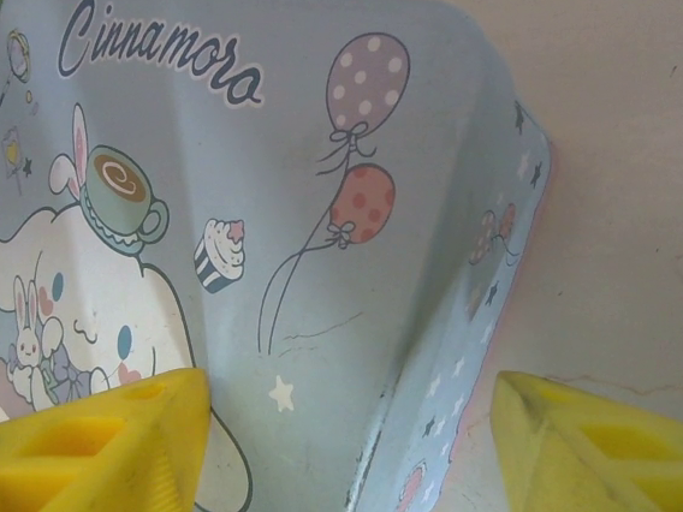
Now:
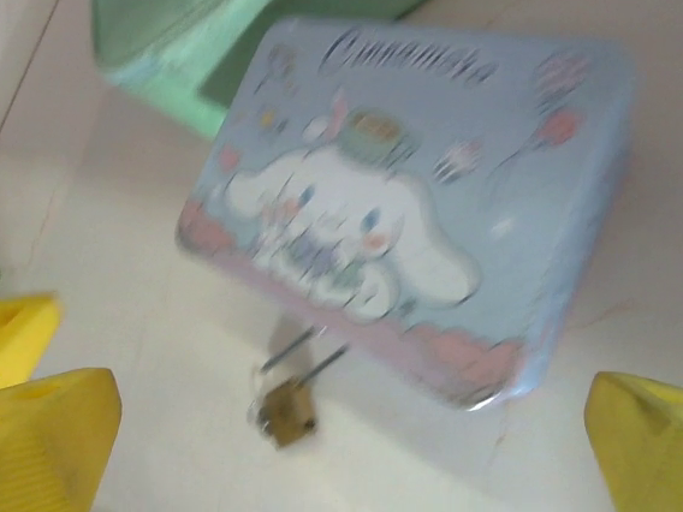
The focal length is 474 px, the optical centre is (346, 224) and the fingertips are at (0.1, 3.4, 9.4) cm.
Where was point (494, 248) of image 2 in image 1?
[274, 431]
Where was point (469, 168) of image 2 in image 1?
[233, 275]
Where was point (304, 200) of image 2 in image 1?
[56, 293]
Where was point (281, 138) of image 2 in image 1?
[29, 186]
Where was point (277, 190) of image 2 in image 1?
[29, 272]
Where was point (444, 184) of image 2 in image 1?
[208, 291]
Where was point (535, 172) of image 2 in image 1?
[329, 296]
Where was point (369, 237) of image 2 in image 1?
[124, 370]
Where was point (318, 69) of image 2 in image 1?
[58, 64]
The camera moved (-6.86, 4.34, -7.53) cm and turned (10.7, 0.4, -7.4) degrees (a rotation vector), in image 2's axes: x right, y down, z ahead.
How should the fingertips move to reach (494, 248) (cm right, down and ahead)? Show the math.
Match in image 1: (274, 431)
Lens distortion: small
With the camera's turn undone = (274, 431) rotated by (-10.7, -0.4, 7.4) degrees = (228, 534)
Shift in y = 534 − 248 = 286 px
Pixels from centre = 534 − 224 = 310 px
Depth = (focal length × move down − pixels from centre × move ahead) ÷ shift = (474 × 4.34 − 310 × (-7.53)) ÷ 286 = (2057.16 − (-2334.3)) ÷ 286 = 4391.46 ÷ 286 = 15.4 cm
Right of the camera = (x − centre x) × depth ÷ focal length = (494 − 346) × 15.4 ÷ 474 = 4.8 cm
Down from the camera = (y − centre y) × depth ÷ focal length = (248 − 224) × 15.4 ÷ 474 = 0.8 cm
Offset = (right, down, depth) − fingertips = (4.8, 0.8, 15.4) − (0.1, 3.4, 9.4) = (4.7, -2.6, 6.0) cm
Between the fingers? no
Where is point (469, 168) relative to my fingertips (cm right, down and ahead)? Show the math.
Match in image 1: (233, 275)
Lens distortion: small
With the camera's turn undone = (233, 275) rotated by (-10.7, -0.4, 7.4) degrees = (214, 351)
Shift in x = 214 − 469 = -255 px
Pixels from centre = 214 − 346 = -132 px
Depth = (focal length × move right − pixels from centre × move ahead) ÷ shift = (474 × (-6.86) − (-132) × (-7.53)) ÷ (-255) = (-3251.64 − 993.96) ÷ (-255) = -4245.6 ÷ (-255) = 16.6 cm
Right of the camera = (x − centre x) × depth ÷ focal length = (469 − 346) × 16.6 ÷ 474 = 4.3 cm
Down from the camera = (y − centre y) × depth ÷ focal length = (168 − 224) × 16.6 ÷ 474 = -2.0 cm
Offset = (right, down, depth) − fingertips = (4.3, -2.0, 16.6) − (0.1, 3.4, 9.4) = (4.2, -5.4, 7.2) cm
Between the fingers? no
